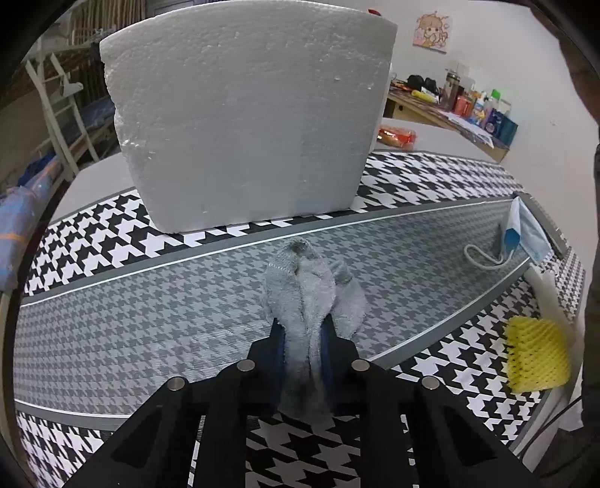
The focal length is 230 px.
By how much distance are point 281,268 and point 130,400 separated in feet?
0.412

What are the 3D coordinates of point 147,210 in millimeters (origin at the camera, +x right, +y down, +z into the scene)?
(-121, -40, 148)

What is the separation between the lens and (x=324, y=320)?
110 millimetres

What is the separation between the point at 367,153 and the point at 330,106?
5.0 cm

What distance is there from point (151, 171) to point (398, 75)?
181.3 centimetres

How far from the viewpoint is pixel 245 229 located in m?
0.180

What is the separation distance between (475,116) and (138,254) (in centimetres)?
137.2

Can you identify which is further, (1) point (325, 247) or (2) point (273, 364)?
(1) point (325, 247)

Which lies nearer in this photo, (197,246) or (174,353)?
(174,353)

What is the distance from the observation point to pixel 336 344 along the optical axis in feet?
0.304

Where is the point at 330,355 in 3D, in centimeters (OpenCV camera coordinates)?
(1.2, 3.7, 8.6)

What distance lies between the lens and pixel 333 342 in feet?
0.307

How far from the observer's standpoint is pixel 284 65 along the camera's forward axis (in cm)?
9.1

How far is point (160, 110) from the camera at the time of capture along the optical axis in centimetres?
9.1

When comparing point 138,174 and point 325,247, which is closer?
point 138,174

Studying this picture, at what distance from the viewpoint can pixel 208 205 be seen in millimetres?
158

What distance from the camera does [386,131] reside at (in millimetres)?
306

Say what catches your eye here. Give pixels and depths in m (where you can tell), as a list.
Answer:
- grey fluffy cloth (313, 293): 0.116 m
- yellow foam net sleeve (534, 360)
- white foam box (248, 120): 0.114 m
- blue face mask (521, 233)
- snack packet (398, 136): 0.300 m
